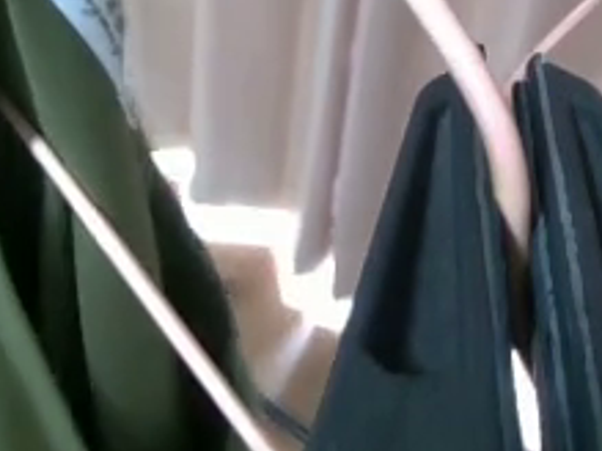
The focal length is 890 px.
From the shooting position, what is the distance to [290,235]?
1316 millimetres

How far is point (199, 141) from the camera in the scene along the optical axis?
1298 millimetres

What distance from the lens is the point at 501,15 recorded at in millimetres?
860

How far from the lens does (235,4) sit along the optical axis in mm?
1061

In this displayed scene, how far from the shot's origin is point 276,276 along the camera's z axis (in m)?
1.36

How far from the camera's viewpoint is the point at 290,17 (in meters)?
1.02

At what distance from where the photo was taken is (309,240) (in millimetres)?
1293

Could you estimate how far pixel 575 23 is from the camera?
0.81 meters

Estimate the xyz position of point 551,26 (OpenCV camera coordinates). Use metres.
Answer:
(0.244, -0.193, 0.836)

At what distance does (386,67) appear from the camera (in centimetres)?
99.5
